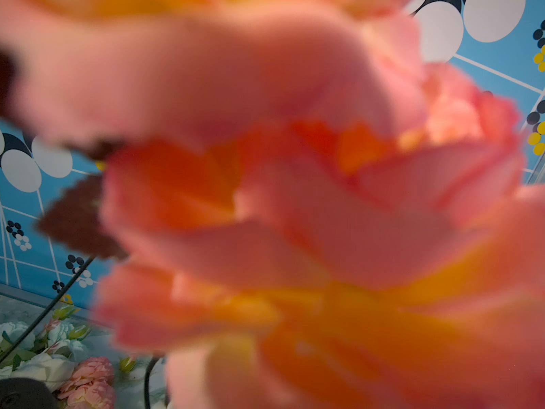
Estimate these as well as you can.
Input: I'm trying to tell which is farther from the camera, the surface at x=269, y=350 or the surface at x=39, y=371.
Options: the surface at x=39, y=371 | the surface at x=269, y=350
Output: the surface at x=39, y=371
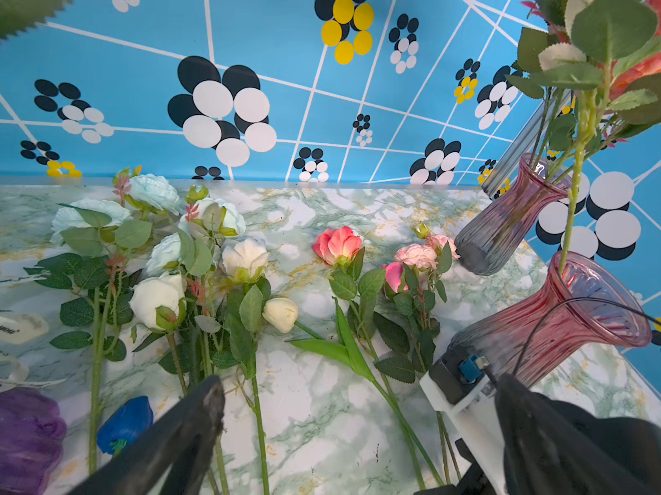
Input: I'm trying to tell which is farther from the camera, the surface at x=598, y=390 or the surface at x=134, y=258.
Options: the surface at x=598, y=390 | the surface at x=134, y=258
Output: the surface at x=598, y=390
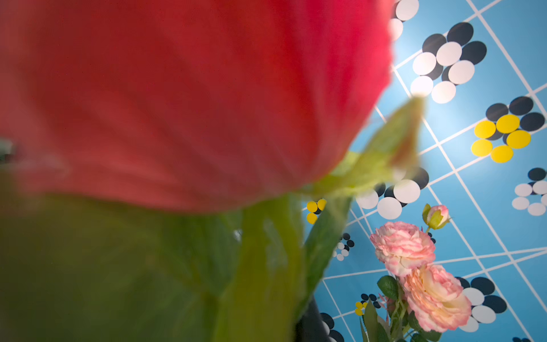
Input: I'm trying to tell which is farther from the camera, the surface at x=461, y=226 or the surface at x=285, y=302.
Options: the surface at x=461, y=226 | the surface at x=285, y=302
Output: the surface at x=461, y=226
